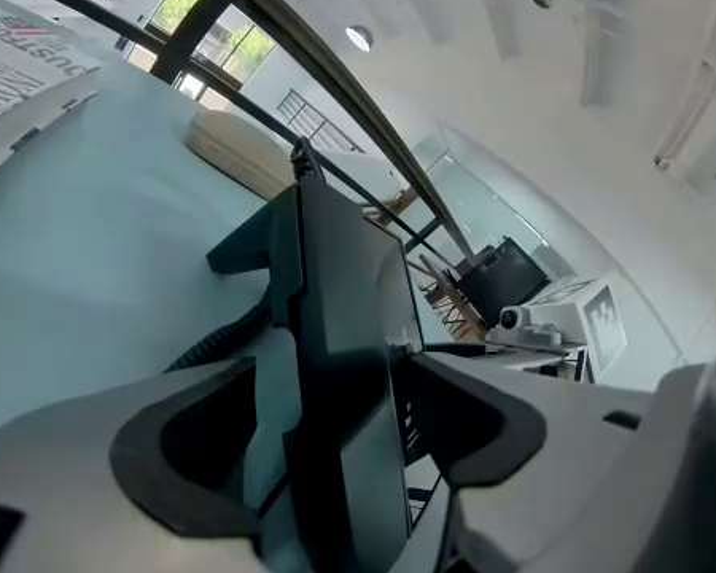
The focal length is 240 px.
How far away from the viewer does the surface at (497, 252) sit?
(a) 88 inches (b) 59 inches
b
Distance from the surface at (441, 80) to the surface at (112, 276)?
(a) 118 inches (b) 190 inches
b
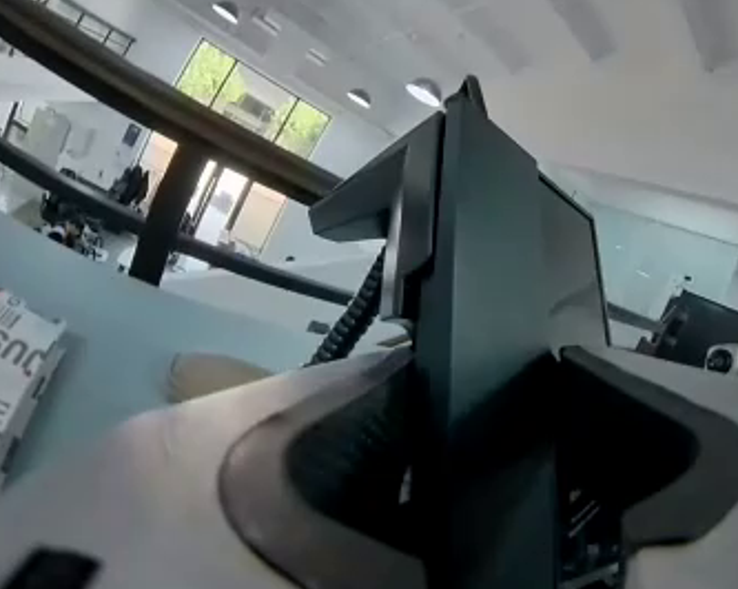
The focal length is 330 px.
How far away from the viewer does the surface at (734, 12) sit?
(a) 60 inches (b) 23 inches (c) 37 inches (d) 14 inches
c
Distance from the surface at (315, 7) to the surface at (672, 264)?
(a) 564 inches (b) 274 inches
b
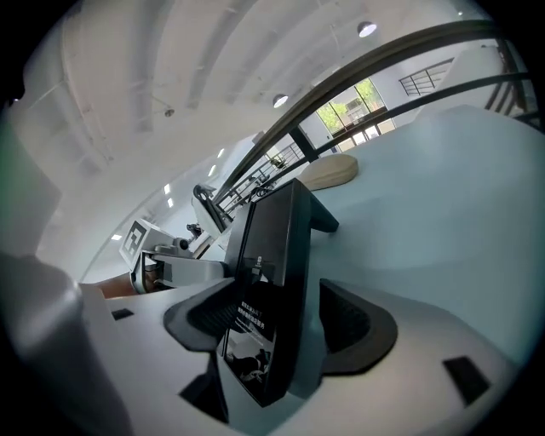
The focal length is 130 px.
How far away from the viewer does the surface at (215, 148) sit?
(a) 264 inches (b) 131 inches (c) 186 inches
b
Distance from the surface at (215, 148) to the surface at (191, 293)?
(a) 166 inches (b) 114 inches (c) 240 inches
a
